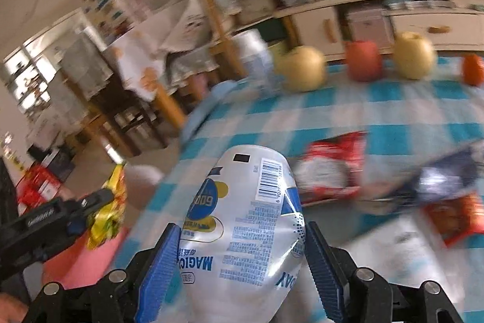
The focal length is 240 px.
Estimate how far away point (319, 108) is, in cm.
36.5
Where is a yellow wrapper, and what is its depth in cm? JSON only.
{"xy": [107, 221], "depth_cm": 22.4}
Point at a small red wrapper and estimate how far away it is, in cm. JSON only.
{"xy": [327, 172], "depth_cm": 24.9}
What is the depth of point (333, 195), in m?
0.215
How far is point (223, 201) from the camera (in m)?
0.113
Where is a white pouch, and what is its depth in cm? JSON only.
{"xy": [241, 246], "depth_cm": 10.3}
